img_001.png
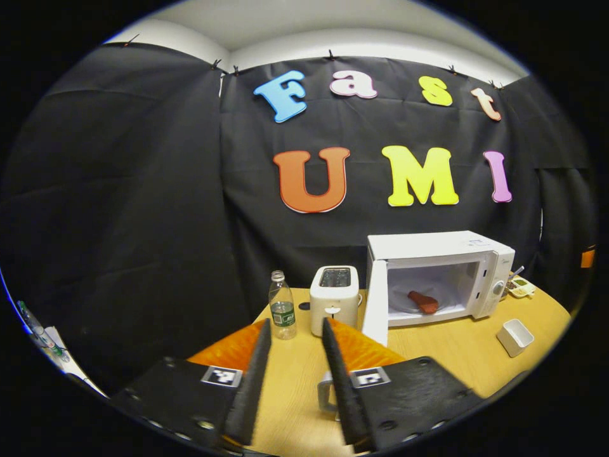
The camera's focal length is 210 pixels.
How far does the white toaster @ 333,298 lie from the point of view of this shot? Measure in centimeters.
42.0 cm.

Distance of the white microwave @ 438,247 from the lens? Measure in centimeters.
42.3 cm.

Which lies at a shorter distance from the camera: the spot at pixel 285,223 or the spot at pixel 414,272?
The spot at pixel 414,272.

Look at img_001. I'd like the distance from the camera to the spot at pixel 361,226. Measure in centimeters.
77.9 cm.

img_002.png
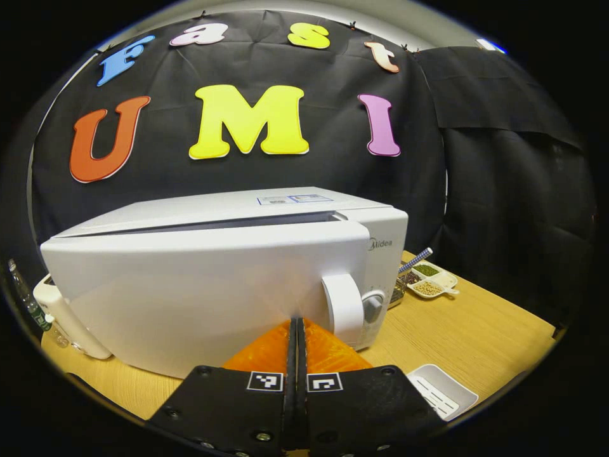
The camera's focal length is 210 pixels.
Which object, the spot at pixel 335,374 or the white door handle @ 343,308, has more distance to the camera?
The white door handle @ 343,308.

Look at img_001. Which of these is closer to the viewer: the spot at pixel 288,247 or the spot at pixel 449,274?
The spot at pixel 449,274.

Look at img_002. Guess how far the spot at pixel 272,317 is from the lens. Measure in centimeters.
13.7 cm.

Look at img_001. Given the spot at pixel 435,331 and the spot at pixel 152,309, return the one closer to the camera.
The spot at pixel 435,331.

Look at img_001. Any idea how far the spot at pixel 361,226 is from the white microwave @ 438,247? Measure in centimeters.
37.7 cm.

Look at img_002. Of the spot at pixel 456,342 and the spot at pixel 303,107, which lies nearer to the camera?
The spot at pixel 456,342.

